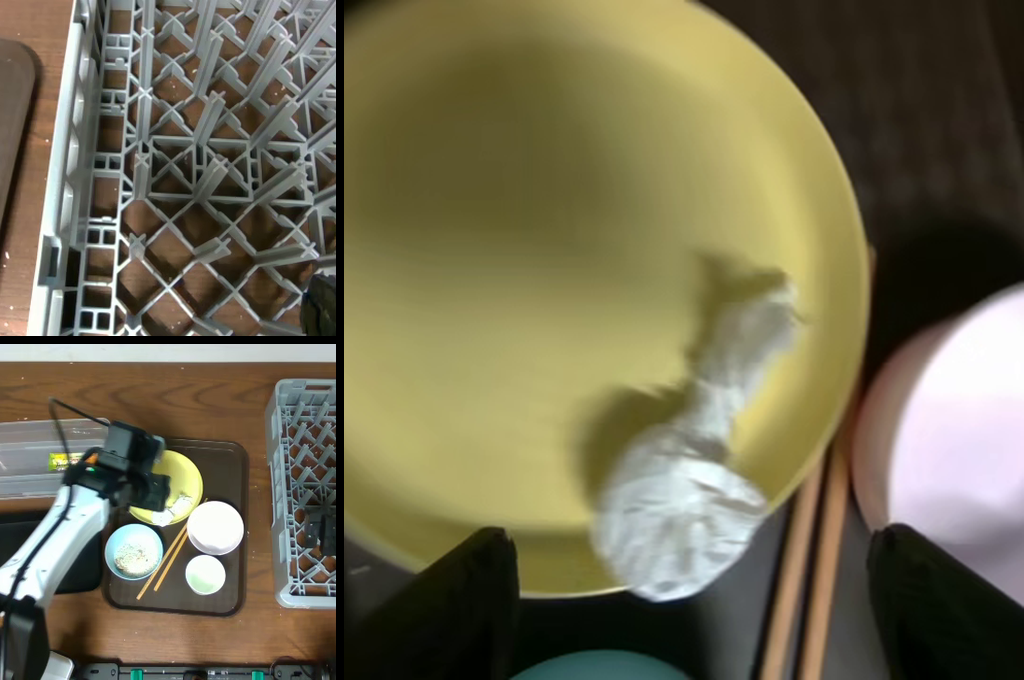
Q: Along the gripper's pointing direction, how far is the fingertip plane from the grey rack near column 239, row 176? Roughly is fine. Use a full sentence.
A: The approach depth from the fingertips to the grey rack near column 239, row 176 is about 21 cm.
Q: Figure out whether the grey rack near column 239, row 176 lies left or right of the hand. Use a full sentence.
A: Measured against the claw, the grey rack near column 239, row 176 lies right.
